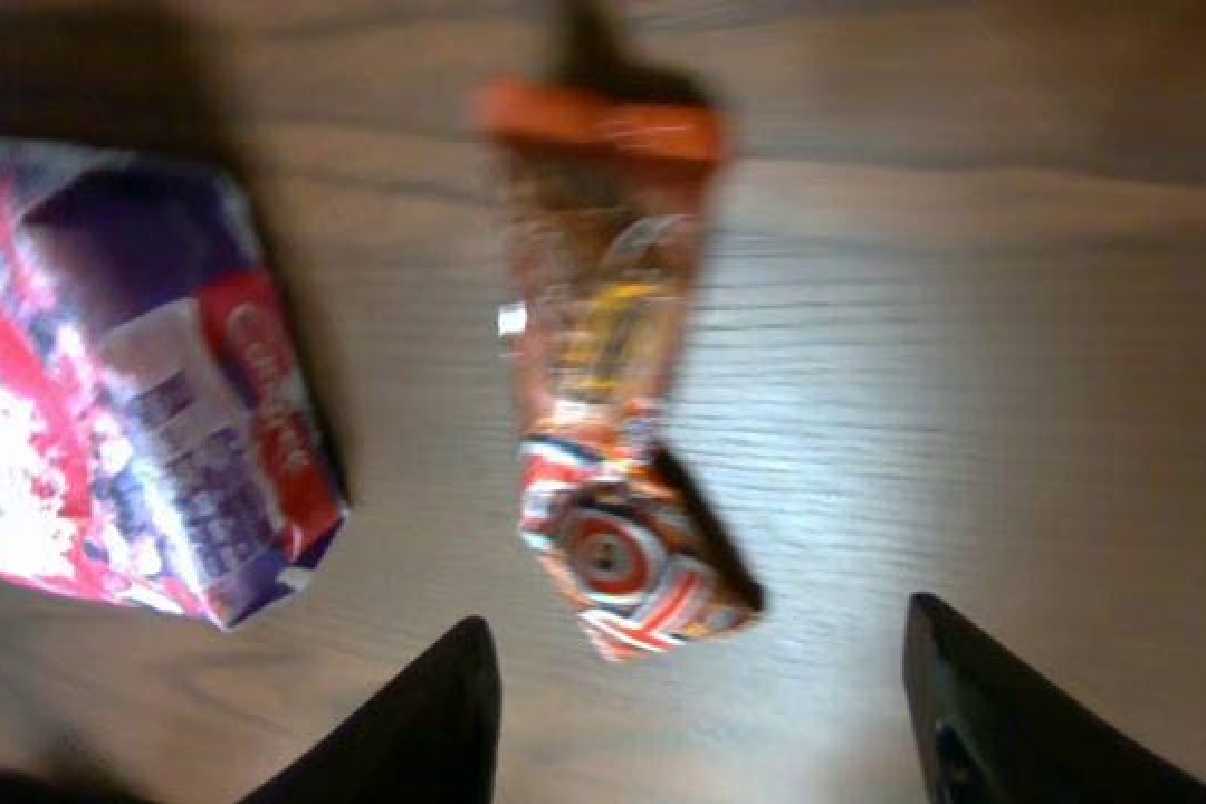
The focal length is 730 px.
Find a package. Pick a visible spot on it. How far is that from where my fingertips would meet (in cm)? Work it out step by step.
Where the fingertips would meet: at (677, 665), depth: about 9.5 cm
Package: at (157, 501), depth: about 17.7 cm
Forward = object depth - fingertip depth = 17.7 - 9.5 = 8.2 cm
Right of the fingertips: about -12.8 cm
Down from the fingertips: about -1.0 cm
Distance = sqrt(forward^2 + right^2 + down^2) = sqrt(8.2^2 + (-12.8)^2 + (-1.0)^2) = 15.2 cm
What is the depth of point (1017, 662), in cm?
7.3
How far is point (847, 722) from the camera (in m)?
0.243
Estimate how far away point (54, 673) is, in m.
0.392
